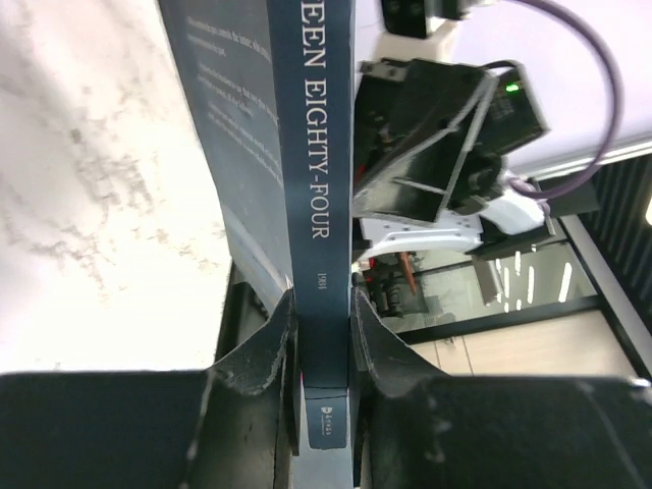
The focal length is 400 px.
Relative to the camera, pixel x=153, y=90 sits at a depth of 0.421 meters.
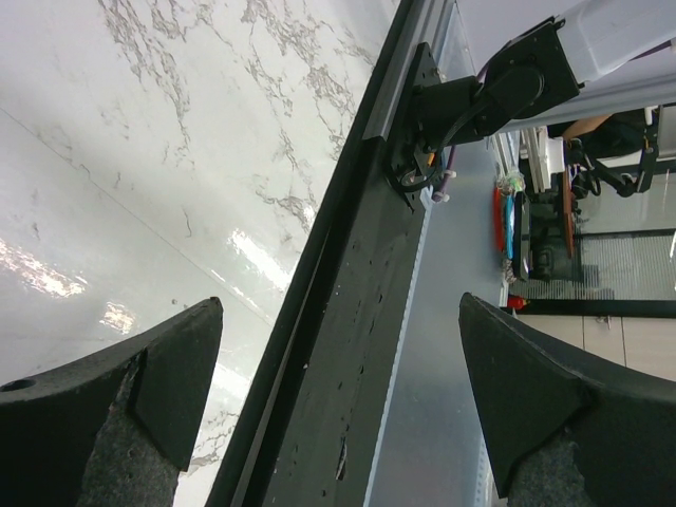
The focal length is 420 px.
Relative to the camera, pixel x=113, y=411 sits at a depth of 0.079 meters.
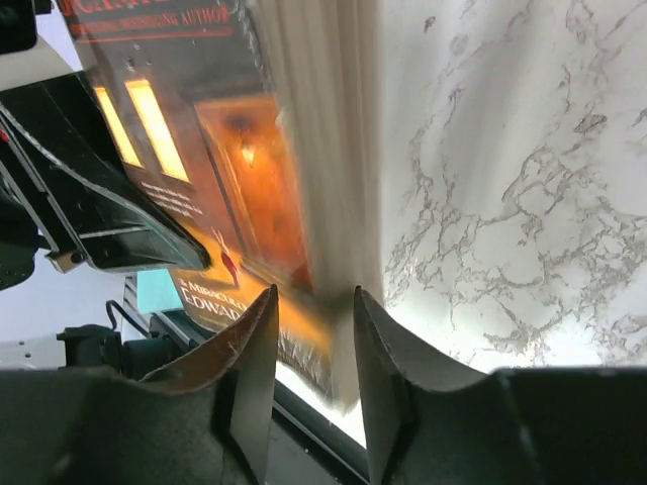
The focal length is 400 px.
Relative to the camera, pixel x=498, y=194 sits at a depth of 0.218 meters.
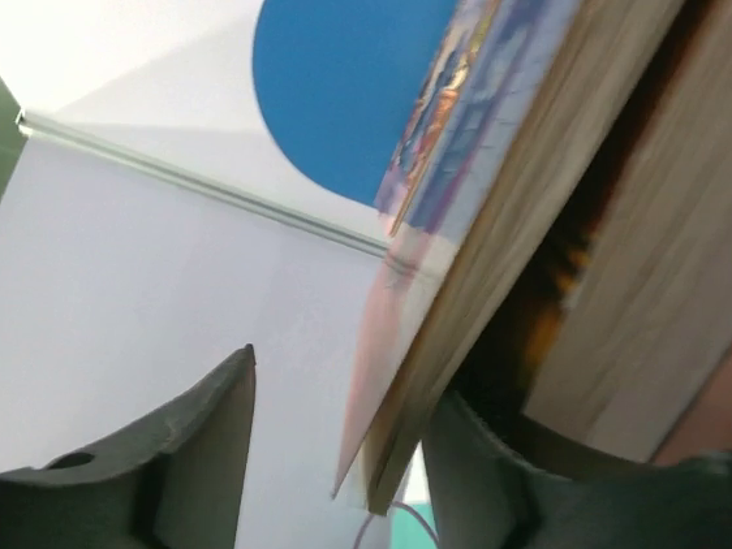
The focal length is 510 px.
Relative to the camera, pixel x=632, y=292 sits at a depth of 0.101 meters.
